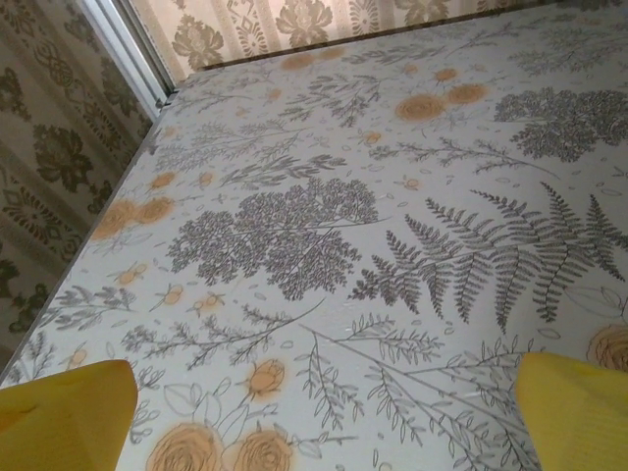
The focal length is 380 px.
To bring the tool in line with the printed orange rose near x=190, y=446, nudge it left.
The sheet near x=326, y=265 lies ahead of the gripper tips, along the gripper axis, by 141 millimetres.
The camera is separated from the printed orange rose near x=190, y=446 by 190 millimetres.
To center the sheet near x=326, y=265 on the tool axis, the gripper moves 3 millimetres to the right and 51 millimetres down.
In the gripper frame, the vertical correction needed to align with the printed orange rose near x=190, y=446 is 106 millimetres down.
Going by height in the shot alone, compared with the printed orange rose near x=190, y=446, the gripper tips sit higher.
